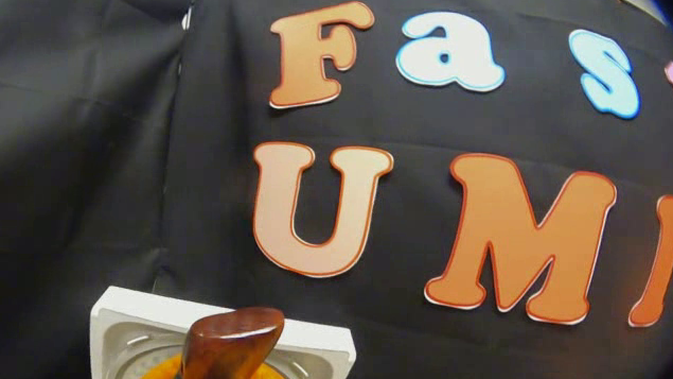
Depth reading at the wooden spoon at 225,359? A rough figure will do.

The estimated depth of the wooden spoon at 225,359 from the camera is 9 cm.

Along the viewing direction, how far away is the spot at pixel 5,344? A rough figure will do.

The spot at pixel 5,344 appears at a camera distance of 37 cm.

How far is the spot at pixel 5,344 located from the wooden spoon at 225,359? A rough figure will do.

The segment joining the spot at pixel 5,344 and the wooden spoon at 225,359 has a length of 73 cm.

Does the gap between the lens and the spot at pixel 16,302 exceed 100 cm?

no

